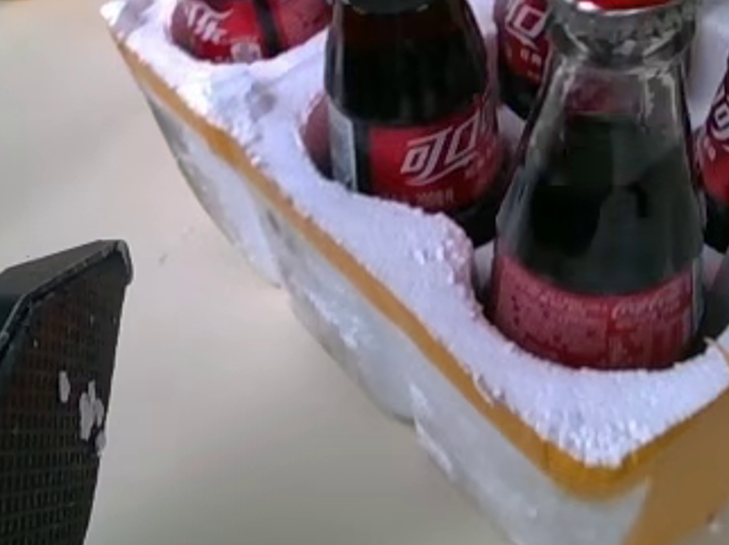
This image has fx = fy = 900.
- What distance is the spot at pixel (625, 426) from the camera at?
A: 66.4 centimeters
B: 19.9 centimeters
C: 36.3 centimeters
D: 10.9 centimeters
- B
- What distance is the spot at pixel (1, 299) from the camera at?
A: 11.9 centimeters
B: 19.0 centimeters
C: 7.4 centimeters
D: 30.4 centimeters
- C
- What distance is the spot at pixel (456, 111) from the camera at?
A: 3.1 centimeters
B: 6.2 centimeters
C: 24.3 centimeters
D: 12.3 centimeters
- C
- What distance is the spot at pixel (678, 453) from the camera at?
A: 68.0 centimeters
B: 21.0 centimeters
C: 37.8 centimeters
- B
